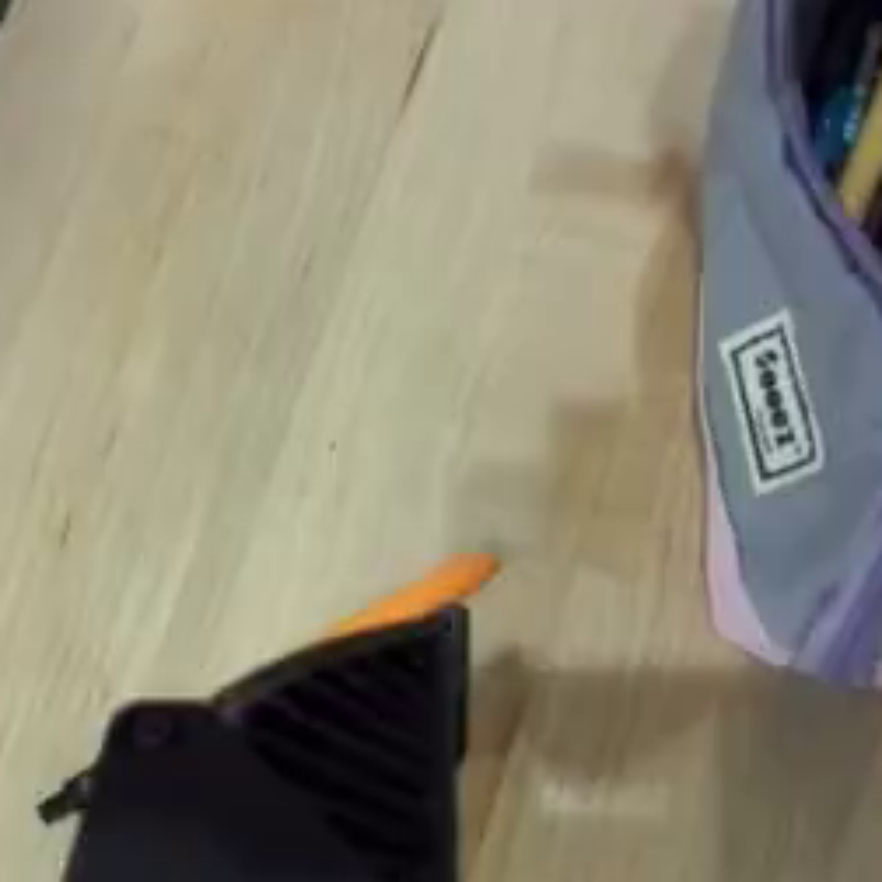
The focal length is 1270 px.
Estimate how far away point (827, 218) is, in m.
0.27
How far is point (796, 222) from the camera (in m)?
0.28
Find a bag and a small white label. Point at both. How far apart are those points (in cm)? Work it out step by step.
Bag: pixel (880, 463), depth ~ 27.1 cm
Small white label: pixel (754, 351), depth ~ 30.6 cm
Gap across the image ~ 3.6 cm
Depth gap = 30.6 - 27.1 = 3.5 cm
Straight-line distance = sqrt(gap across the image**2 + depth gap**2) = sqrt(3.6**2 + 3.5**2) = 5.0 cm
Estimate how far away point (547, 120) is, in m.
0.38
